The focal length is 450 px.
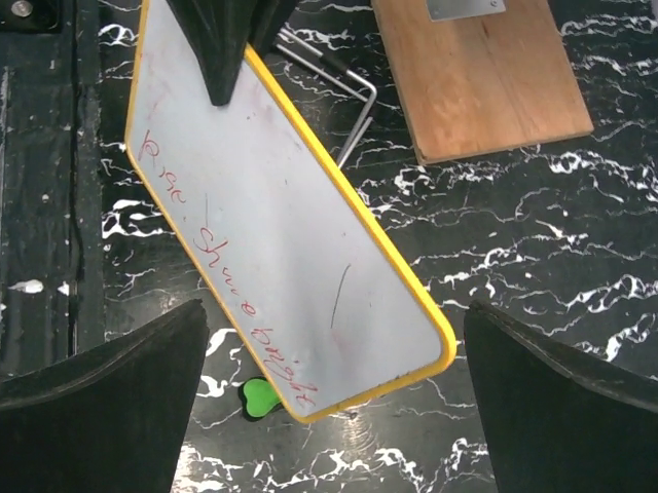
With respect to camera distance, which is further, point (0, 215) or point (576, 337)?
point (576, 337)

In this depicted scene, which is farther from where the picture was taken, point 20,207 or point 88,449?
point 20,207

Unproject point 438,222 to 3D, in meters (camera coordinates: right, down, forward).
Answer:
(0.121, -0.027, 0.490)

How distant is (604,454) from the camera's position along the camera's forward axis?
0.068 meters

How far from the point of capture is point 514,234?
1.627 ft

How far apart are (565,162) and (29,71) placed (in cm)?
61.0

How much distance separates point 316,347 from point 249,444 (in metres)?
0.177

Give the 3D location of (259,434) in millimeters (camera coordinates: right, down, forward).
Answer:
(-66, 181, 427)

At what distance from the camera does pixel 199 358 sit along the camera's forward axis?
0.140 metres

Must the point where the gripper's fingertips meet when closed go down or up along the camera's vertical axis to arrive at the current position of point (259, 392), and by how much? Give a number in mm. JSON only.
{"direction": "down", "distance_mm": 117}

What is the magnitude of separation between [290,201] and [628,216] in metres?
0.451

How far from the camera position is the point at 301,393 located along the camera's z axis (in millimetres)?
350

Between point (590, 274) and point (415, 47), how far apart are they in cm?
33.0

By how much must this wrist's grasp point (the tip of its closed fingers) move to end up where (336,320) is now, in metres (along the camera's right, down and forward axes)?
(0.009, 0.028, 0.133)

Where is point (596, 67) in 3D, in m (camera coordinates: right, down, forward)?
(0.341, -0.228, 0.555)

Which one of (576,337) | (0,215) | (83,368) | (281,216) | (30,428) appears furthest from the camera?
(576,337)

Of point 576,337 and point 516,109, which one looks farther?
point 516,109

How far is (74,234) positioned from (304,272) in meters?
0.294

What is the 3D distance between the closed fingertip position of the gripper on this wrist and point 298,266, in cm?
14.2

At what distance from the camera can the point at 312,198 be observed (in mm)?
254

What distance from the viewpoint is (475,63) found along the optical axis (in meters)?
0.524

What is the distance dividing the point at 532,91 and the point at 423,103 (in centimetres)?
13.7

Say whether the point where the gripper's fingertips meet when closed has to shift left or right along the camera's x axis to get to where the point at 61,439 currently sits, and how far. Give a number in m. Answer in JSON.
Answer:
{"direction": "left", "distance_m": 0.039}

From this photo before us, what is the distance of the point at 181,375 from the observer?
123 mm

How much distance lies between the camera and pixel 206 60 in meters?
0.257

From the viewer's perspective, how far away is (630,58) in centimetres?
56.3

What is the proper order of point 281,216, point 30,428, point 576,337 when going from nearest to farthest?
1. point 30,428
2. point 281,216
3. point 576,337
